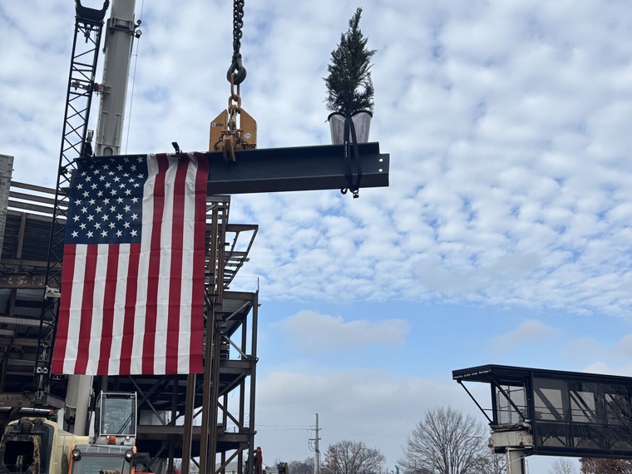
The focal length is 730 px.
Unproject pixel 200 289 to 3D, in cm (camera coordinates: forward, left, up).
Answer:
(1529, 245, -112)

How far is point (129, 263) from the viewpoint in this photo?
15.5 m

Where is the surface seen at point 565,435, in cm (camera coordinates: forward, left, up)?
(2821, -945, -752)

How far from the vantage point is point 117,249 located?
15.6 metres

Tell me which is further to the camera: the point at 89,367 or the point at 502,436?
the point at 502,436

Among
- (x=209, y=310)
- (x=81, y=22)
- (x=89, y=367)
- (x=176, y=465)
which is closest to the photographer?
(x=89, y=367)

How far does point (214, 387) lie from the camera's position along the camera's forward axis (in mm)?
32783

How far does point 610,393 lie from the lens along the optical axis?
97.9 feet

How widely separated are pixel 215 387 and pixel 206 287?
21.1 ft

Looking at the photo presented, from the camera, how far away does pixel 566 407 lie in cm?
2855

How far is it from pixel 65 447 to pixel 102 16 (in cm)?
1544

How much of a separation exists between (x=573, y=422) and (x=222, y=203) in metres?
16.6

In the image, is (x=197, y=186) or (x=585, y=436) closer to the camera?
(x=197, y=186)

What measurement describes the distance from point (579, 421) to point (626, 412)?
246 centimetres

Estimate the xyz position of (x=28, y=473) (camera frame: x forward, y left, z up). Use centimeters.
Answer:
(1456, 588, -484)

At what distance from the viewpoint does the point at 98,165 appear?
16.4 m

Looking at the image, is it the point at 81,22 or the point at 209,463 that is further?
the point at 209,463

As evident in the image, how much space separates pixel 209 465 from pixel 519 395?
1394 centimetres

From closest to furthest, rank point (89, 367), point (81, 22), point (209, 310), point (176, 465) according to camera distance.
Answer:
point (89, 367)
point (81, 22)
point (209, 310)
point (176, 465)

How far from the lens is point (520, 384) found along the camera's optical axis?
28349 millimetres

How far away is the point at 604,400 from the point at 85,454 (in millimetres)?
21693

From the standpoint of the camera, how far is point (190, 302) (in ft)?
49.7

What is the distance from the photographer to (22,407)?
71.9 ft
